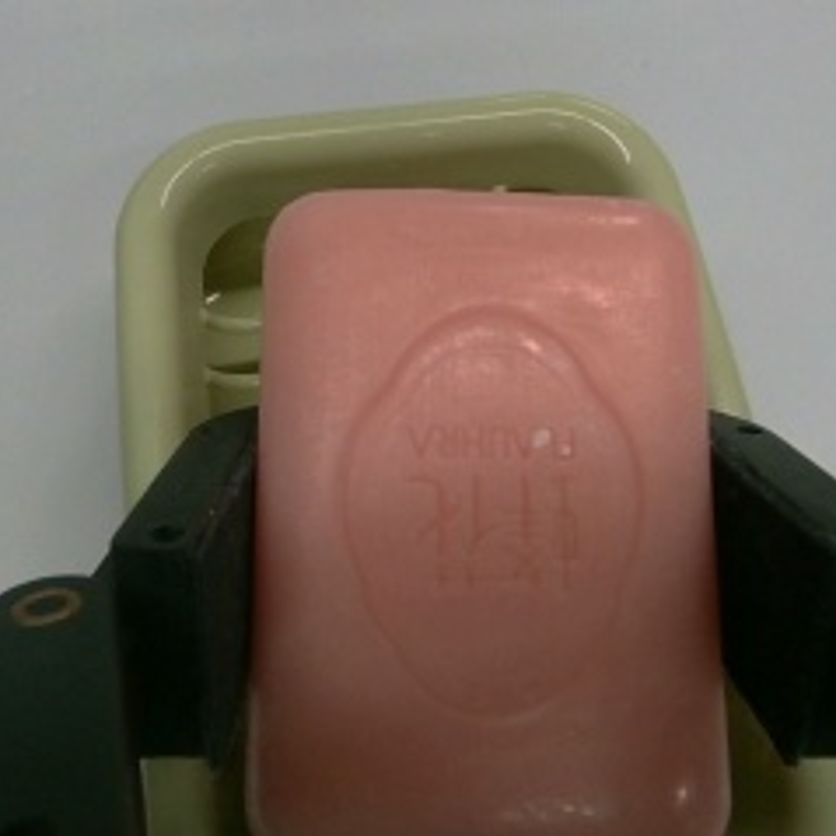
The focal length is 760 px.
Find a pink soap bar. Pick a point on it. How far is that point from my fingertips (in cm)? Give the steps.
Where the fingertips would meet: at (460, 463), depth ~ 11.2 cm
Pink soap bar: at (487, 694), depth ~ 7.5 cm
Ahead = object depth - fingertip depth = 7.5 - 11.2 = -3.7 cm
Right of the fingertips ~ -0.1 cm
Down from the fingertips ~ 2.1 cm
Total distance = sqrt(ahead**2 + right**2 + down**2) = sqrt((-3.7)**2 + (-0.1)**2 + 2.1**2) = 4.3 cm
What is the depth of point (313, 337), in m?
0.080
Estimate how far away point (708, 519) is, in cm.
8.2
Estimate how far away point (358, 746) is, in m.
0.075
